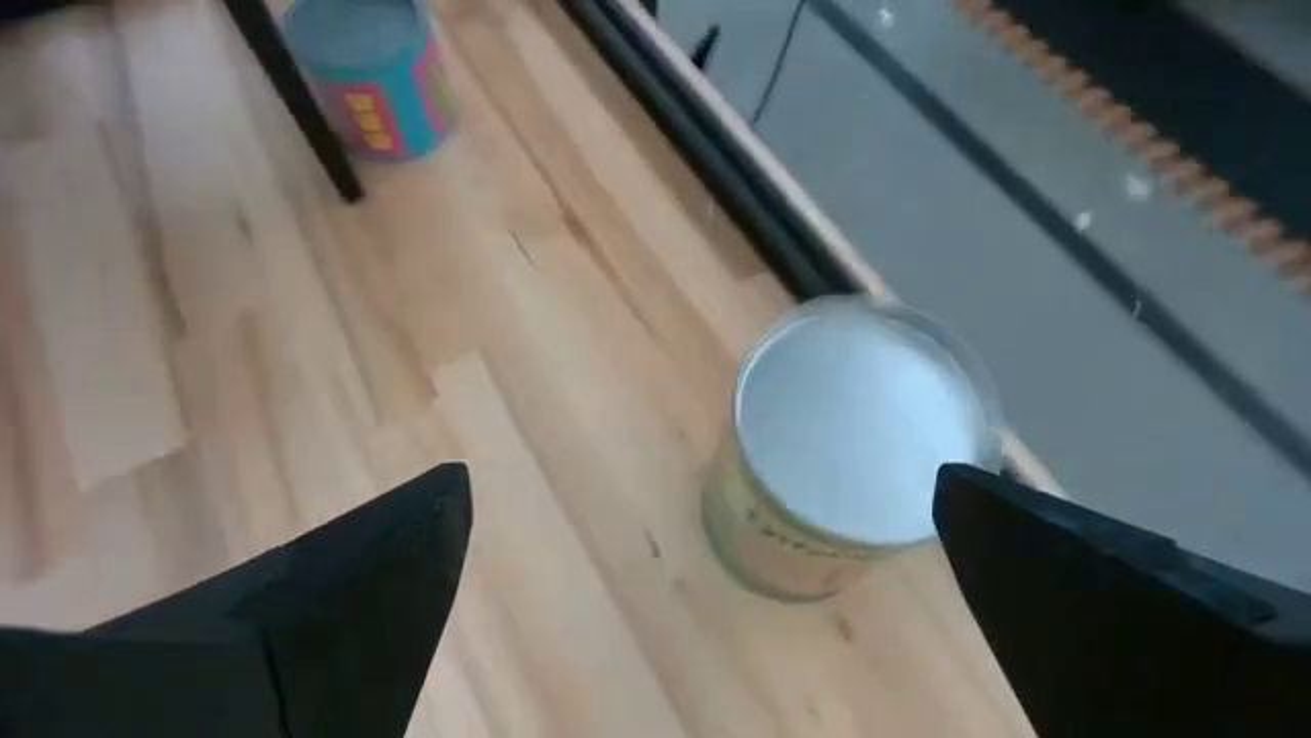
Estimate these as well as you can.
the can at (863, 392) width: 2.5 inches
